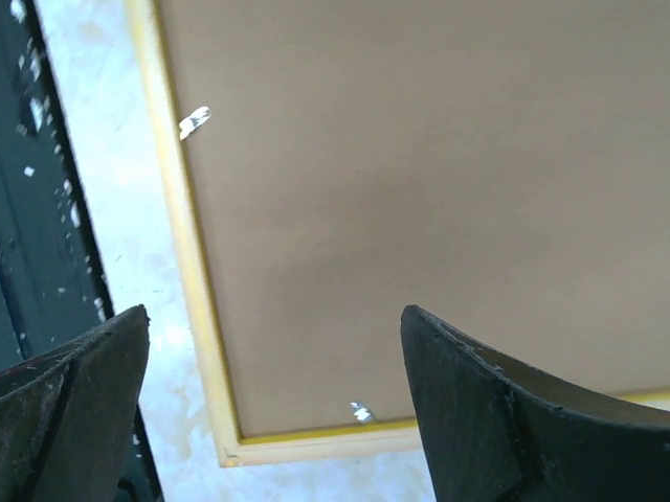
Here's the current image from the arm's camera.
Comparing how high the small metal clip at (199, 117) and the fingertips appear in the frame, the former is higher.
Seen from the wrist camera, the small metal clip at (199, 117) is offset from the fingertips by 5 cm to the left.
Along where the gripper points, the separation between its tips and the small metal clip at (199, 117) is 16 cm.
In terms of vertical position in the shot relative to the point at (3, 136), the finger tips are further down.
